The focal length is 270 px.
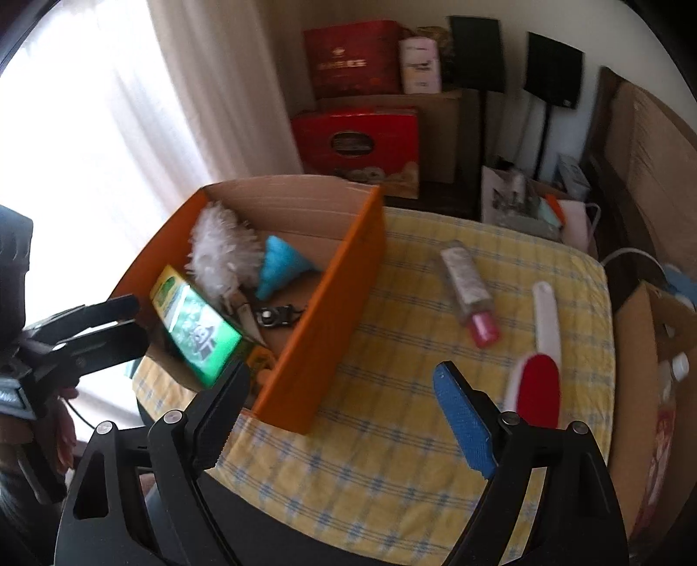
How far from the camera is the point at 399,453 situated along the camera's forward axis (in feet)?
0.638

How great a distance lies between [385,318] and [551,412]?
195mm

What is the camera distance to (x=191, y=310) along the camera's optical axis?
9.58 inches

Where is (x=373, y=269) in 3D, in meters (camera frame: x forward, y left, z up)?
(0.292, -0.035, 0.021)

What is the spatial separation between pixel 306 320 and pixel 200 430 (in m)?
0.114

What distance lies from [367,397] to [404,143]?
1.809 feet

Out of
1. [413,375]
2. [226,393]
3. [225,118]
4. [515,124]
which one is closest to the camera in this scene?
[226,393]

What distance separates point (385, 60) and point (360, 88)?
101mm

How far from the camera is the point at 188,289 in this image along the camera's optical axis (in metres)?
0.266

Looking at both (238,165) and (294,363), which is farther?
(238,165)

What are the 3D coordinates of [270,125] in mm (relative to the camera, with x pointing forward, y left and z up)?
(476, 150, 346)

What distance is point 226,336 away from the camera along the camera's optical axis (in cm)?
20.2

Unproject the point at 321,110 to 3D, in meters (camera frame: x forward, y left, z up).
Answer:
(0.585, 0.053, 0.463)

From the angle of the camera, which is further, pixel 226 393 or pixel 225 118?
pixel 225 118

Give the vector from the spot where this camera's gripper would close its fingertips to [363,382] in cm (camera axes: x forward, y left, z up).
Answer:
(11.1, -1.9, -5.2)

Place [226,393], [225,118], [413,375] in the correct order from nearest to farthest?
1. [226,393]
2. [413,375]
3. [225,118]

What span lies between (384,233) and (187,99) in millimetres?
361

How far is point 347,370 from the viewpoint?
250 mm

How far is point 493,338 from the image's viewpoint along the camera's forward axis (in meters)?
0.217

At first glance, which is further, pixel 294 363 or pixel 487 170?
pixel 487 170

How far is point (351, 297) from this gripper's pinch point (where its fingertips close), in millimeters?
116

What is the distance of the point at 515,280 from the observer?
0.272 metres

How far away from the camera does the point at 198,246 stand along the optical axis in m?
0.311

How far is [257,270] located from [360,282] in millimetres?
130

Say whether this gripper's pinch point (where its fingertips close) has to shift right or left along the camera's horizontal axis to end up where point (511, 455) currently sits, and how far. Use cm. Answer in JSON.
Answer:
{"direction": "right", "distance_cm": 4.4}

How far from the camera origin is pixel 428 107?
1.710 ft

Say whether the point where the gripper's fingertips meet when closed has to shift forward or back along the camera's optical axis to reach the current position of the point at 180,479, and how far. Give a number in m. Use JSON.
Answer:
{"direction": "back", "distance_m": 0.087}
